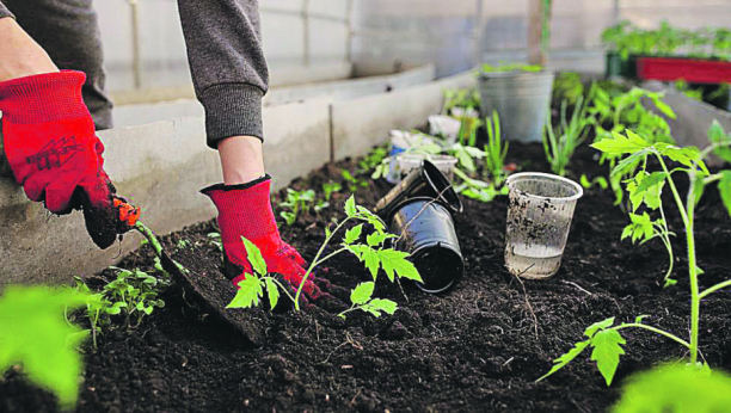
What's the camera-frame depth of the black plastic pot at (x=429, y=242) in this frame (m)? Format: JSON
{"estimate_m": 1.046}
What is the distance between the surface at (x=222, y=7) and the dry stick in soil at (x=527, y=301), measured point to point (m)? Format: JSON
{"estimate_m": 0.462}
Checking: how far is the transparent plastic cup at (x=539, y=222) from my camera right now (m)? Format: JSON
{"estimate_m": 1.097}
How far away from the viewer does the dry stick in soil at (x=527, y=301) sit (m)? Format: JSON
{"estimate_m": 1.013}
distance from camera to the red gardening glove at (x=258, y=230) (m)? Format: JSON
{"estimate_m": 0.992}
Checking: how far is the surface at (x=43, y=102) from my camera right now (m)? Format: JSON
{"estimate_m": 0.907}
